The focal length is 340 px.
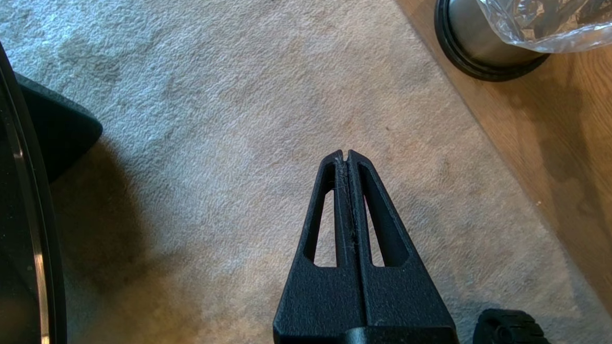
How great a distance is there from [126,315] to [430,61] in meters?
0.73

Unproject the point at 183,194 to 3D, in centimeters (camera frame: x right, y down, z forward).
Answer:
(-22.6, 4.2, 63.5)

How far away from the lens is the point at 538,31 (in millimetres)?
352

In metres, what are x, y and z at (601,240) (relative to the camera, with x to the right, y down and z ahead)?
(0.558, 0.129, 0.623)

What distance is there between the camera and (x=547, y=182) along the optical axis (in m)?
0.62

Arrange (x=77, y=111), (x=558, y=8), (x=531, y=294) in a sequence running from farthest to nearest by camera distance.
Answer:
(x=531, y=294)
(x=77, y=111)
(x=558, y=8)

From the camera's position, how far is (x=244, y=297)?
632 mm

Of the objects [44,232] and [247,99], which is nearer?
[44,232]

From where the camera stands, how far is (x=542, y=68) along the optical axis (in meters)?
0.63

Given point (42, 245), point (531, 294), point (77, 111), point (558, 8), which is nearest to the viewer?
point (42, 245)

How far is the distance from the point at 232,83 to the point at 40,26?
367 millimetres

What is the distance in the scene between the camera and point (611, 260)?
622 millimetres

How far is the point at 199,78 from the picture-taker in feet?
2.08

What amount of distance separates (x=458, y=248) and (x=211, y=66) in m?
0.57

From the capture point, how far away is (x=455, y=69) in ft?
2.07

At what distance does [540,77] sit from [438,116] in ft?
0.67

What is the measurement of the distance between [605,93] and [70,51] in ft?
3.27

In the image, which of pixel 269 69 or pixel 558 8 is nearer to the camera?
pixel 558 8

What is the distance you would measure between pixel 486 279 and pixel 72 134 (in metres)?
0.75

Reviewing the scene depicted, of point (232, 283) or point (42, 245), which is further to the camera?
point (232, 283)

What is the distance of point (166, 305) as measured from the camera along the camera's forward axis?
0.64m

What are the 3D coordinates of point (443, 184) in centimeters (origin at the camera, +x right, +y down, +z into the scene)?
(25.5, 2.3, 62.6)

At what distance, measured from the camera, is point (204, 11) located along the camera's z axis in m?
0.64
